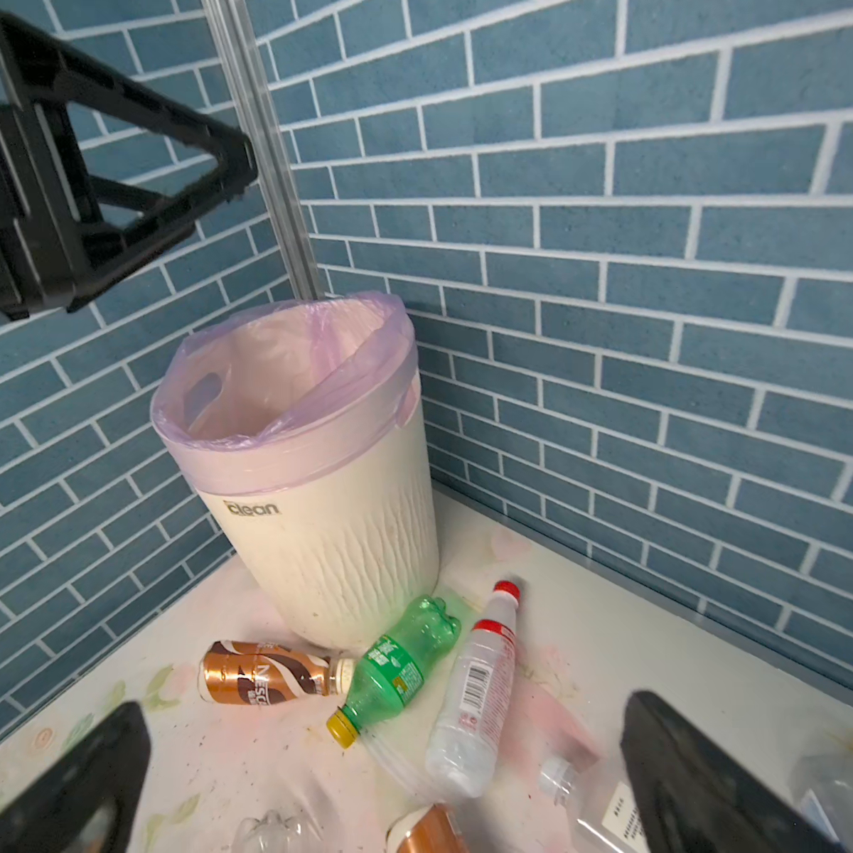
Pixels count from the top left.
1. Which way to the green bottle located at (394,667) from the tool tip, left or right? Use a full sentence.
The side of the gripper that the green bottle located at (394,667) is on is the right.
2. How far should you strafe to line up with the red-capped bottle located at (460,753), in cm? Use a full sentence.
The off-center distance of the red-capped bottle located at (460,753) from the gripper centerline is 7.1 cm right.
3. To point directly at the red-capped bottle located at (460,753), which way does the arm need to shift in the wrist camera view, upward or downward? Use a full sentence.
In this camera frame, the fingers aim at the red-capped bottle located at (460,753) once they move down.
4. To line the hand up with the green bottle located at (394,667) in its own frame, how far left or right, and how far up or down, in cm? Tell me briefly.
The gripper should go 1.8 cm right and 30.6 cm down.
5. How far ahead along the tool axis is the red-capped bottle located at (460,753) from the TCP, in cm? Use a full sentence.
Moving straight along its axis, the tool tip reaches the level of the red-capped bottle located at (460,753) after 19.2 cm.
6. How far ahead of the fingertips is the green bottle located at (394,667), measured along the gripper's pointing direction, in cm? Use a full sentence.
Only counting the approach direction, the green bottle located at (394,667) is forward of the fingertip plane by 26.8 cm.
